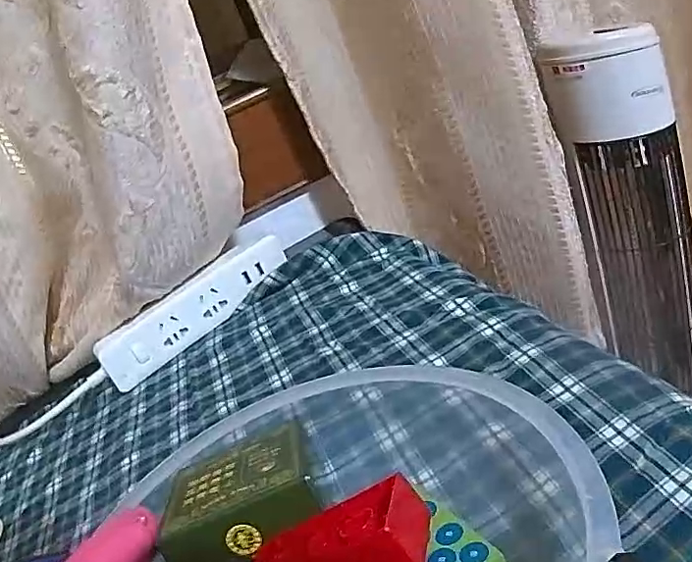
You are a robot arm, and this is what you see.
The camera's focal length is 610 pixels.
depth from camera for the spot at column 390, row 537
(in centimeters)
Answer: 15.6
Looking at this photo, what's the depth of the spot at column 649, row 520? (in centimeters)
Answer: 16.8
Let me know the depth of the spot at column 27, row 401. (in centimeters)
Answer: 54.5
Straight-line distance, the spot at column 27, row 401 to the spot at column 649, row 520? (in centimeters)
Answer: 56.8
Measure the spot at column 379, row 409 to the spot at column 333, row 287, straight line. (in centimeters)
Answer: 19.3
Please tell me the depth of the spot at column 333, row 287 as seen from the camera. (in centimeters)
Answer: 46.8
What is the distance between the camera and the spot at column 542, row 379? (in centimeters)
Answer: 25.9
